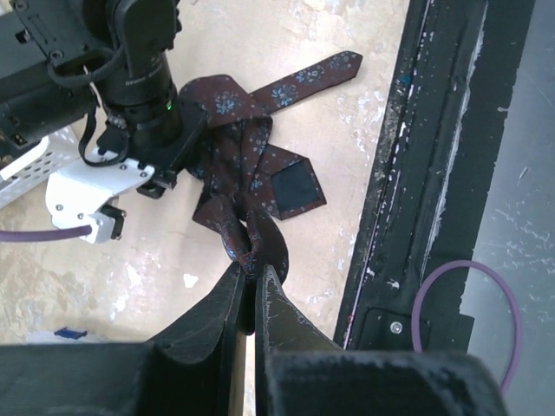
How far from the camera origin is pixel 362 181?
439mm

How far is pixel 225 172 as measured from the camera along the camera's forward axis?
43.9 centimetres

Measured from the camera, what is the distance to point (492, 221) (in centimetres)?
41.9

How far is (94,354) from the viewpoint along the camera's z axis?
0.106ft

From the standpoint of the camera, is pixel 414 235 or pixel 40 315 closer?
pixel 414 235

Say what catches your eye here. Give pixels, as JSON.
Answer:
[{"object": "tie", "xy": [243, 165]}]

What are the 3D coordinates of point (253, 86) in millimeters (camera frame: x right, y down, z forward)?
(-29, -147, 453)

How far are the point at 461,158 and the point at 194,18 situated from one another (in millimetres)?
361

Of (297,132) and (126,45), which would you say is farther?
(297,132)

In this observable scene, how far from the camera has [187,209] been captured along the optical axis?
451 mm

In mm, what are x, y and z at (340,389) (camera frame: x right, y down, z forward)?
(5, 15, 31)

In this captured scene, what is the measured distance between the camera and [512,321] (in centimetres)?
41.3

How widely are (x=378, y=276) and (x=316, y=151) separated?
16.1 cm

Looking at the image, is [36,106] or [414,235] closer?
[36,106]

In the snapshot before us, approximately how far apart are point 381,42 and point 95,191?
1.180ft

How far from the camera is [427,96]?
1.423 feet

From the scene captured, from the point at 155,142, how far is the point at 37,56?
11.5 centimetres

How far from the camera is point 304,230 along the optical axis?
441mm
